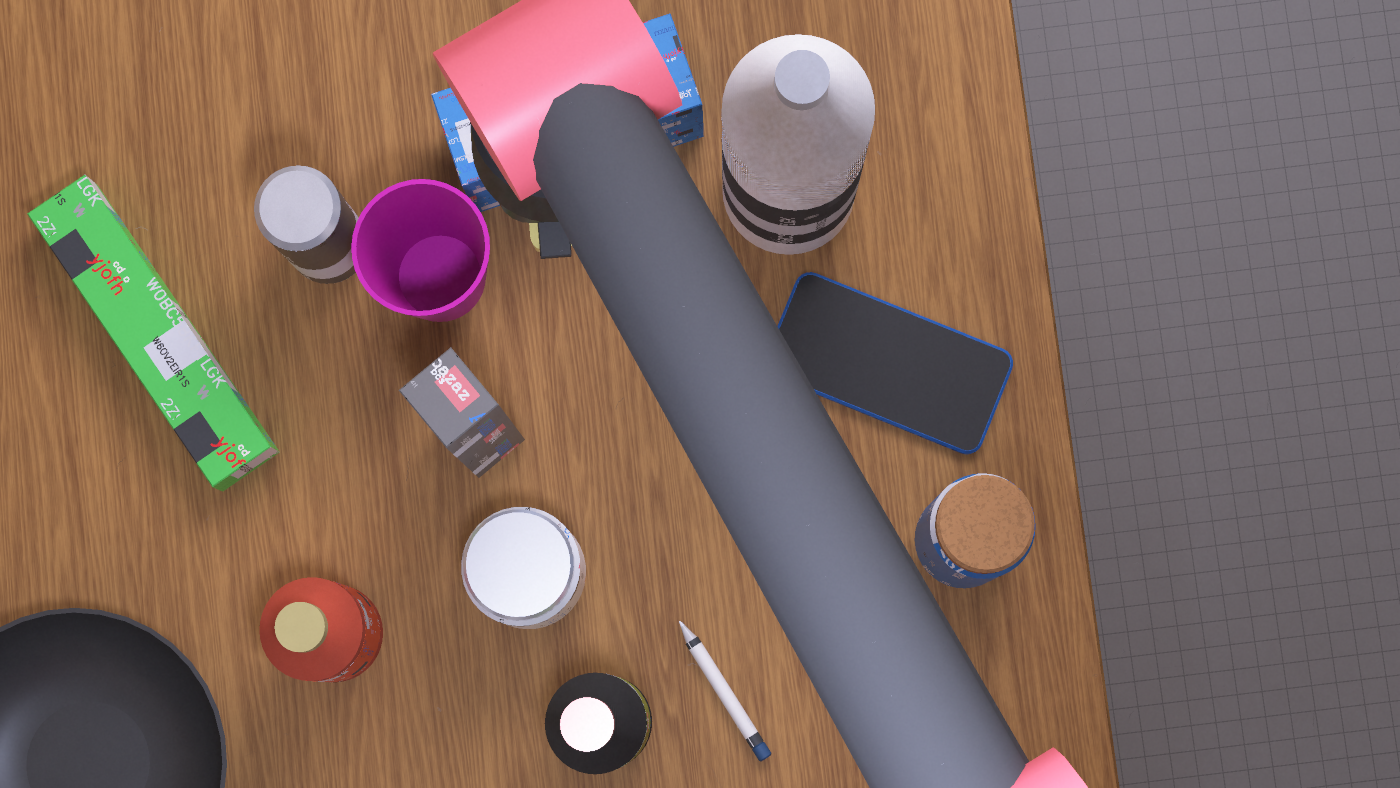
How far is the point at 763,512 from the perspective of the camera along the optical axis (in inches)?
37.75

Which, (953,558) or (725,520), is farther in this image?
(953,558)

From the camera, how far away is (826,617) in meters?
0.940

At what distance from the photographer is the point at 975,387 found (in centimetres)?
170.7

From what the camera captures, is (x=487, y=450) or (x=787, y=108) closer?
(x=787, y=108)

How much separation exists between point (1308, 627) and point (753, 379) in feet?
4.921

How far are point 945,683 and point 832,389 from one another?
79.0 cm

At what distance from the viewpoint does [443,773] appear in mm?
1689

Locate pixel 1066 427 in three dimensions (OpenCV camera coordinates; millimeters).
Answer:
(240, 22, 1712)

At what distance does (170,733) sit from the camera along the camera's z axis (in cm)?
168.8

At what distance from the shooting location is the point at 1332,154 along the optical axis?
7.918 feet

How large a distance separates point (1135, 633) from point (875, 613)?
1473mm

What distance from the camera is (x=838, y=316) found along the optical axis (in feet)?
5.622

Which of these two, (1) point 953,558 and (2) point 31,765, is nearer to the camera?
(1) point 953,558

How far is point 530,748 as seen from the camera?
1691mm

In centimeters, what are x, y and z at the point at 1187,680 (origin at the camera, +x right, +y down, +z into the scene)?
(43.9, 25.8, 235.8)

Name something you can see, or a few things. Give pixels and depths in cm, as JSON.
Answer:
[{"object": "cup", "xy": [422, 250], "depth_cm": 172.6}]

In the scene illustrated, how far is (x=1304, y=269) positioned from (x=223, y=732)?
1186mm
